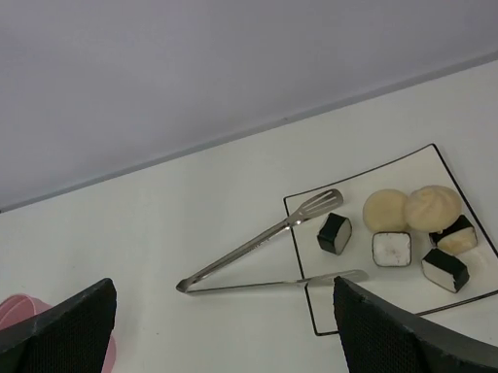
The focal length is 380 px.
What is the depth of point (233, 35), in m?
0.573
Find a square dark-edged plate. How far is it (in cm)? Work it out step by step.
Position in the image: (405, 287)
Opposite edges: (302, 277), (475, 215)
Apparent span = sqrt((475 - 302)^2 + (277 - 215)^2) = 184 px
Physical span: about 22.3 cm
Distance from the camera = focal length * physical span / apparent span = 380 * 22.3 / 184 = 46.1 cm
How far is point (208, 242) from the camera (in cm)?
61.5
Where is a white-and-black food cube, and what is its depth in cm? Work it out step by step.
Position in the image: (444, 269)
Opposite edges: (423, 259), (467, 281)
Apparent span = sqrt((467 - 423)^2 + (281 - 259)^2) = 49 px
Physical span: about 5.0 cm
Distance from the camera = focal length * physical span / apparent span = 380 * 5.0 / 49 = 38.8 cm
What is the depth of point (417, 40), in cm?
57.0
